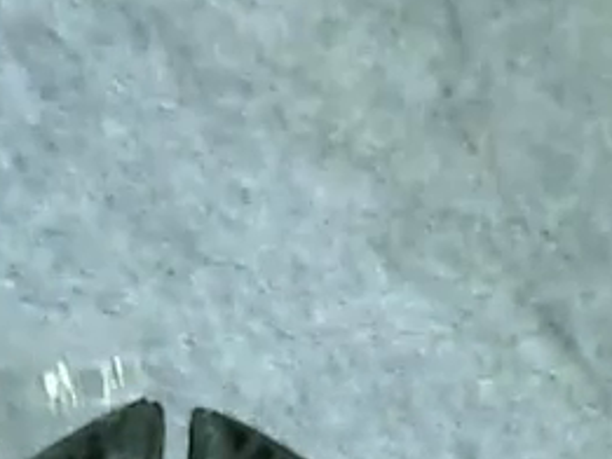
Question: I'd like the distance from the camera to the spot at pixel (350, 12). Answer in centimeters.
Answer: Close to 19.2 centimeters.

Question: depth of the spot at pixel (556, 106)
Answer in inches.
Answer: About 7.8 inches.

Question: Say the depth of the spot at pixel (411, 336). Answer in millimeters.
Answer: I'd say 192 millimeters.

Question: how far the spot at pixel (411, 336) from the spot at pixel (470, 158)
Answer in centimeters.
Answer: The distance is about 3.4 centimeters.

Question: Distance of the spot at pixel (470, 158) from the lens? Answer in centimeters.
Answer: It's roughly 19.4 centimeters from the lens.

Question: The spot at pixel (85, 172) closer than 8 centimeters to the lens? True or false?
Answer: false

